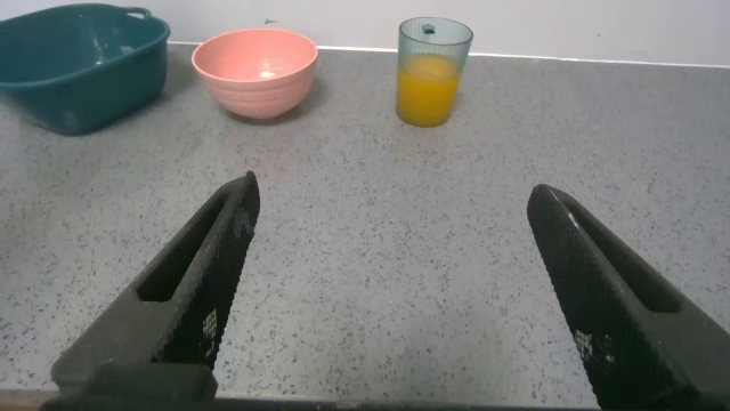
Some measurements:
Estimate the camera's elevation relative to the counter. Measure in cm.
It's 26.1 centimeters up.

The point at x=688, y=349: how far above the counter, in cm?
It's 19.6 centimeters up.

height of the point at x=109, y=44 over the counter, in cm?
Its height is 3.9 centimeters.

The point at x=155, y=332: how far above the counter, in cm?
It's 19.5 centimeters up.

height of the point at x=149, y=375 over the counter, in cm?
Its height is 19.8 centimeters.

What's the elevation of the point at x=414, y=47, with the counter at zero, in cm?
Its height is 10.0 centimeters.

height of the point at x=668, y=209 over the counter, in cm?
Its height is 0.0 centimeters.

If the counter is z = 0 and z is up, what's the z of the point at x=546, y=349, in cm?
It's 0.0 centimeters up.

